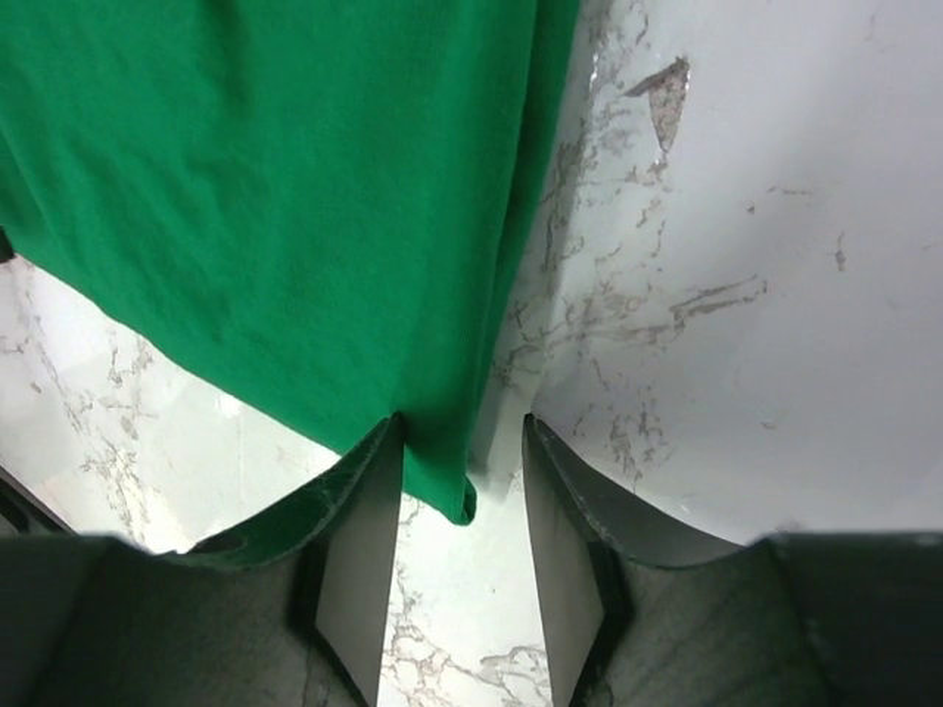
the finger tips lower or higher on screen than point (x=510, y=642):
Higher
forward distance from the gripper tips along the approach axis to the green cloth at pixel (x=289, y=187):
4.8 cm
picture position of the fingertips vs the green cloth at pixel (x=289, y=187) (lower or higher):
Lower
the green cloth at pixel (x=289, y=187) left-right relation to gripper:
Left
